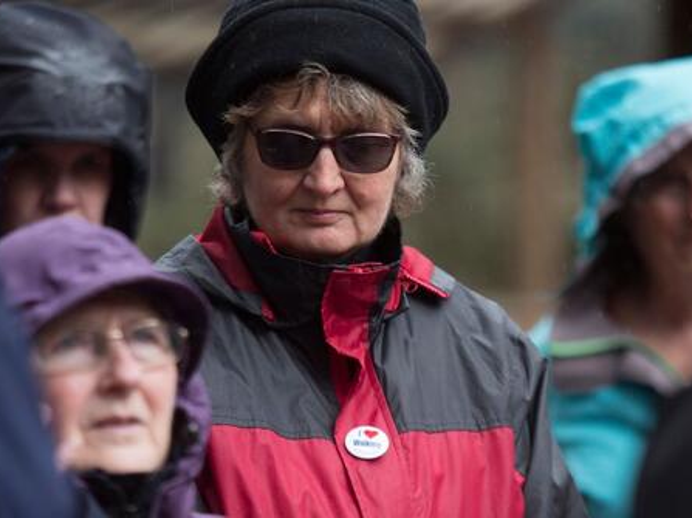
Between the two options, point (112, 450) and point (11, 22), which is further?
point (11, 22)

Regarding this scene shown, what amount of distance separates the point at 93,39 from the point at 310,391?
1.73 m

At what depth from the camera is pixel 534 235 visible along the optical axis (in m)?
27.6

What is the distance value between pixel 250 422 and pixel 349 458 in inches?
7.6

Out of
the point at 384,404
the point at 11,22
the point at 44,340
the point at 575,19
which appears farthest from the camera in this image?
the point at 575,19

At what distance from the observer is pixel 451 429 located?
274 inches

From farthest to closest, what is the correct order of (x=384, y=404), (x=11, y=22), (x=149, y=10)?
(x=149, y=10) > (x=11, y=22) > (x=384, y=404)

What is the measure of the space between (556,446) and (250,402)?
2.62ft

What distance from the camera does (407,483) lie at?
266 inches

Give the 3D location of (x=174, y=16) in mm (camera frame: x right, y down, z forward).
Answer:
(-1095, -1548, 23299)

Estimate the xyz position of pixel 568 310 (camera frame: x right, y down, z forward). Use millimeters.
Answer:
(542, 124, 8897)

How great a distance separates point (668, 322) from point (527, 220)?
18.8 meters

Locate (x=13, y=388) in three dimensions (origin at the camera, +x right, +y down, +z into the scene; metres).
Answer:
(-0.32, 0.13, 3.52)

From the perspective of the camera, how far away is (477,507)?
6.81 metres

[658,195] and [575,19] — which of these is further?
[575,19]

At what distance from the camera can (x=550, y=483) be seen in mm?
7050

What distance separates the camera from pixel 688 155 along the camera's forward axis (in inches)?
350

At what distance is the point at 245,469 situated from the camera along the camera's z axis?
6.55m

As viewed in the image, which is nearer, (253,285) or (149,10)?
(253,285)

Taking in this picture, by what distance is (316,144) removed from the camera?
7195mm

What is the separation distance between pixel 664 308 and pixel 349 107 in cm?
193

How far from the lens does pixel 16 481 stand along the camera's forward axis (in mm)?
3487

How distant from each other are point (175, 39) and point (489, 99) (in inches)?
623
